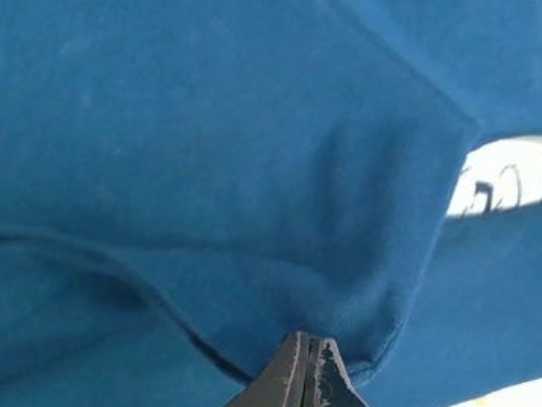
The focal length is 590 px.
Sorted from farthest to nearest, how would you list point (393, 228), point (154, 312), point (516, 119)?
point (516, 119) → point (393, 228) → point (154, 312)

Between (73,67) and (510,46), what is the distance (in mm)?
172

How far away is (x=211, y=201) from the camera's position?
201 mm

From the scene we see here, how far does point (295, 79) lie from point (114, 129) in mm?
63

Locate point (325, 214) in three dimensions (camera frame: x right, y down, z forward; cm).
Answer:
(2.0, 0.4, 21.5)

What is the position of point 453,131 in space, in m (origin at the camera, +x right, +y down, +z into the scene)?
(0.072, -0.029, 0.230)

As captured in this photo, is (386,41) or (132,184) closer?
(132,184)

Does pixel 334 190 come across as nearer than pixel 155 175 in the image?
No

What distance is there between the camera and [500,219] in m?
0.28

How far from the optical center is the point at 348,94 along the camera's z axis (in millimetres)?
216

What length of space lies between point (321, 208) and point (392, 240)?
2.9 centimetres

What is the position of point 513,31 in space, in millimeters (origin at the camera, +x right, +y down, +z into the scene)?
(102, -73, 244)

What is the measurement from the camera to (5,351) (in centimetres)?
17.7

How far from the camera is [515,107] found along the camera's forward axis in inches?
10.06

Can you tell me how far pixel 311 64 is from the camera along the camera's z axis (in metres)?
0.21

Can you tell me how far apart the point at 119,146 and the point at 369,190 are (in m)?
0.09

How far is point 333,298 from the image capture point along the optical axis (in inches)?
8.00

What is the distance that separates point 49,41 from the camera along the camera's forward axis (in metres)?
0.18

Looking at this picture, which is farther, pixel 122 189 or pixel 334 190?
pixel 334 190

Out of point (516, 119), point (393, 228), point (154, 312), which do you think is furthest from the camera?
point (516, 119)

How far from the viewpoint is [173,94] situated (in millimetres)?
193

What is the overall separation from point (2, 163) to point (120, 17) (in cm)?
5.4

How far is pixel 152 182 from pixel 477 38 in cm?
14.1
